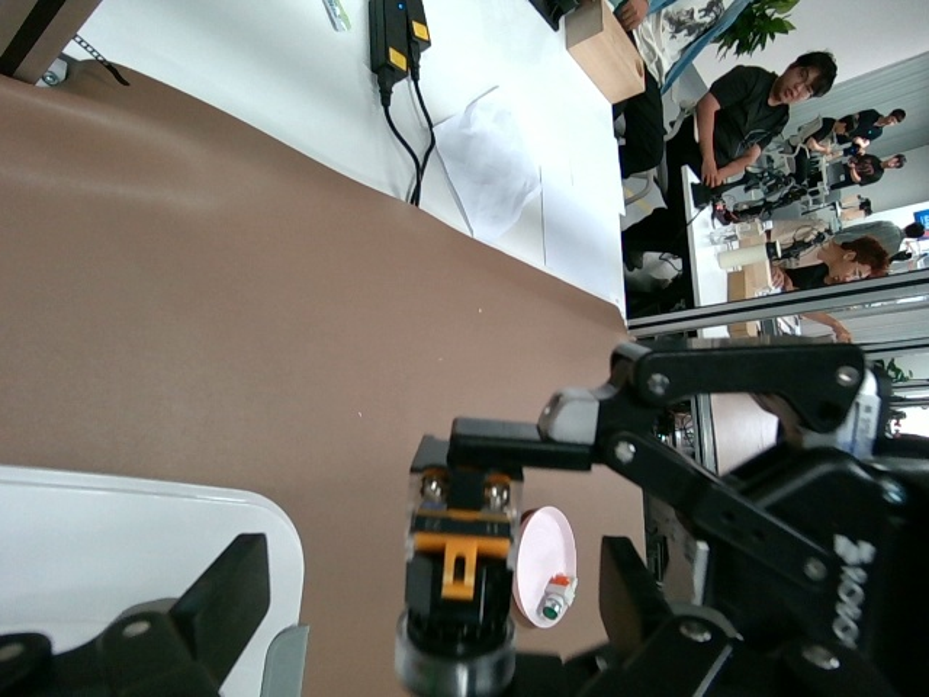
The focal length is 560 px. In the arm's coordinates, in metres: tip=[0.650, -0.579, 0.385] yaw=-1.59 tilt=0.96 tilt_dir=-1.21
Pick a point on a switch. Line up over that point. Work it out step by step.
Switch: pixel (457, 559)
Where the gripper would land: (433, 567)
Offset right in the picture: about -0.009 m (measured in the arm's xy plane; from this camera angle, the point appears right of the landing spot)
Offset up in the picture: about 0.005 m
Picture right, in the arm's axes = (cos(yaw), sin(yaw)) = (cos(-1.59), sin(-1.59)) = (-0.019, -1.000)
Picture up, in the arm's axes = (-sin(yaw), cos(yaw)) = (1.000, -0.019)
Move = offset right * picture right + offset up * picture up = -0.009 * (-0.019, -1.000) + 0.005 * (1.000, -0.019) = (0.005, 0.009) m
Target = tip + move = (0.650, -0.579) + (0.005, 0.009) = (0.655, -0.570) m
Length of the move = sqrt(0.005^2 + 0.009^2) = 0.010 m
Lined up before the move (within 0.02 m)? 0.010 < 0.02, so yes
